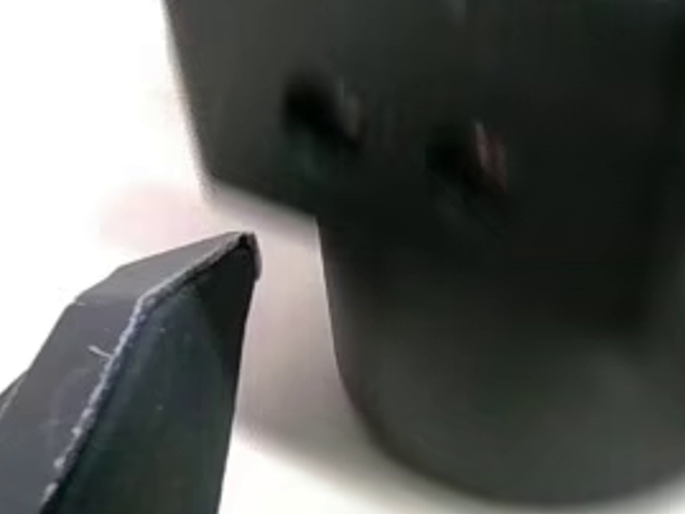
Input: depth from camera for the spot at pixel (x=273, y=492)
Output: Estimated at 10.3 cm.
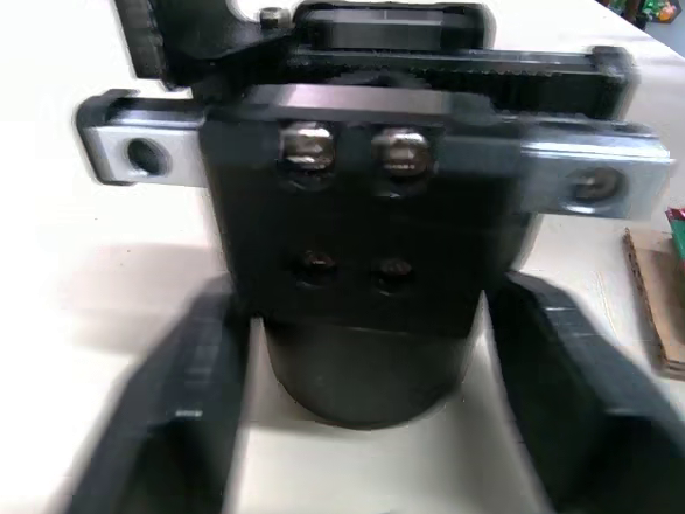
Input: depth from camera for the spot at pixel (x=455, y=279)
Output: Estimated at 6.2 cm.
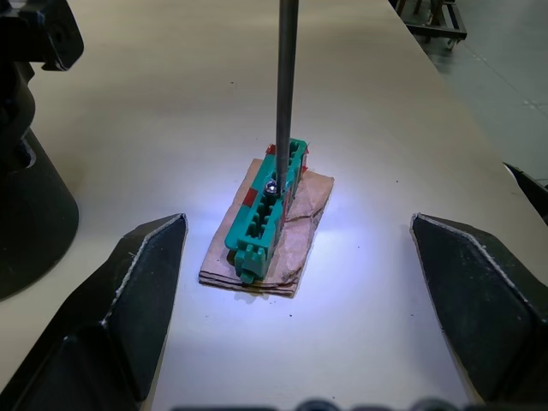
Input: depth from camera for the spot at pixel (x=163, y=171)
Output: Estimated at 12.3 cm.
